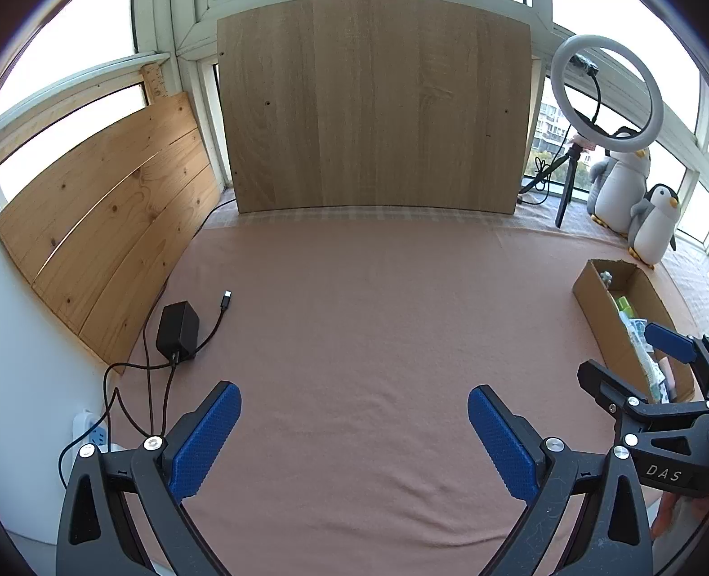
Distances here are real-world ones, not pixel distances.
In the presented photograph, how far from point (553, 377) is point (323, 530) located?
11.82 inches

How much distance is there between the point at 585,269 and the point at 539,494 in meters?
0.41

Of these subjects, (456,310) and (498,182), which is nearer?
(456,310)

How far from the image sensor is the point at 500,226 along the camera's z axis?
1.495 feet

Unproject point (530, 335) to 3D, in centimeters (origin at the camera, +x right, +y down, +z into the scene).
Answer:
(22.6, 5.8, 29.9)

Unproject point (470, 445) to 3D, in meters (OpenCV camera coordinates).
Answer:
(0.113, 0.151, 0.219)

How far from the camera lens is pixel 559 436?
0.21 m

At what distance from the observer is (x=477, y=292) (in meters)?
0.35

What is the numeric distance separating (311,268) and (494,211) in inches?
14.91

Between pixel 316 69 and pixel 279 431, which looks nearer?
pixel 279 431

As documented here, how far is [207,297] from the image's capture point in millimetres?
360

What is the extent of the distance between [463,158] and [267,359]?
0.45m

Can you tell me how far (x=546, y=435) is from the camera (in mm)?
211

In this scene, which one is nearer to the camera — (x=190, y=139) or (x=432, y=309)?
(x=432, y=309)

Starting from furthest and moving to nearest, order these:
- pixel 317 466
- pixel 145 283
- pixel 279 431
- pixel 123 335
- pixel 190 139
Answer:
pixel 190 139 → pixel 145 283 → pixel 123 335 → pixel 279 431 → pixel 317 466

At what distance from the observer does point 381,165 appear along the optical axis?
1.486ft

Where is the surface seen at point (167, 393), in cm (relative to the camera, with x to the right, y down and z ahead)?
(-20.4, 11.2, 23.4)

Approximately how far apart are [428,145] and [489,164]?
0.400ft

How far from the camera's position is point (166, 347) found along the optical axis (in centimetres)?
26.1

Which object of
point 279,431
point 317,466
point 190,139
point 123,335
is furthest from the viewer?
point 190,139

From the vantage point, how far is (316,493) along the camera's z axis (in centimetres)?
19.6

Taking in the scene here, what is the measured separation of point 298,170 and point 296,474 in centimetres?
46.2

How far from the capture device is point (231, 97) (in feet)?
1.22
